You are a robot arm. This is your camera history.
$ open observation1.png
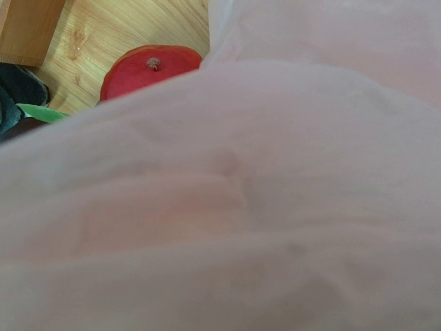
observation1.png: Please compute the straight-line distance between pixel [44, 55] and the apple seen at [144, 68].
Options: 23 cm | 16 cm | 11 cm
16 cm

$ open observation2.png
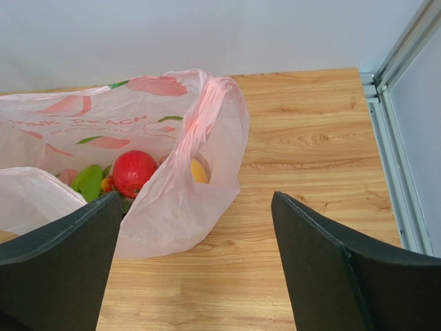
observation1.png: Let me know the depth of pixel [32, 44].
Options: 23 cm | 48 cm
23 cm

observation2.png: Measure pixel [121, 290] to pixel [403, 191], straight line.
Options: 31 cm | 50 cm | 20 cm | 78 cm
50 cm

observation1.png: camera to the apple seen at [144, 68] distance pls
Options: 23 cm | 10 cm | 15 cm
15 cm

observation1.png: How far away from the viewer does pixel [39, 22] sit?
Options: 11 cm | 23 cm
23 cm

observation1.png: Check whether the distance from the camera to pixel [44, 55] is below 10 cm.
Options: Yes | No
No

